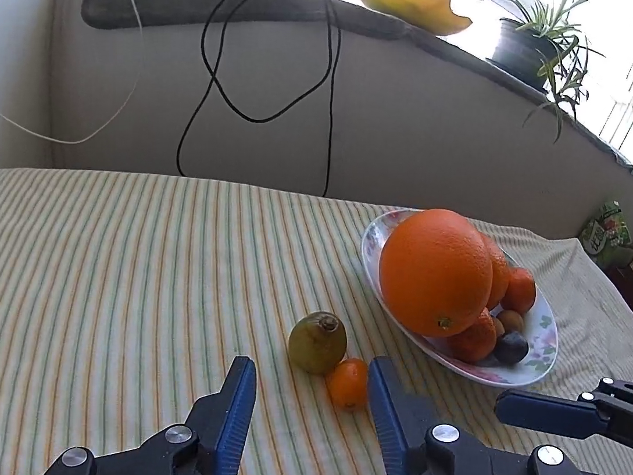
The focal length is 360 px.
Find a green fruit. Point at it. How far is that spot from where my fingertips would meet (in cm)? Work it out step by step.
Where the fingertips would meet: at (311, 367), depth: about 13.1 cm
Green fruit: at (317, 340), depth: about 18.7 cm
Ahead = object depth - fingertip depth = 18.7 - 13.1 = 5.6 cm
Right of the fingertips: about 0.3 cm
Down from the fingertips: about 0.0 cm
Straight-line distance = sqrt(ahead^2 + right^2 + down^2) = sqrt(5.6^2 + 0.3^2 + 0.0^2) = 5.6 cm
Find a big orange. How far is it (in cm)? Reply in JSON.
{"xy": [436, 272], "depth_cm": 16.6}
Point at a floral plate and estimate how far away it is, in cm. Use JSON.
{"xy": [540, 332], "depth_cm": 24.5}
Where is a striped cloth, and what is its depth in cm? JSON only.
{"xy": [72, 309], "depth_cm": 17.7}
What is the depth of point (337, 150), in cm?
51.8
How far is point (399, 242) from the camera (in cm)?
18.6
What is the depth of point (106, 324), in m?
0.178
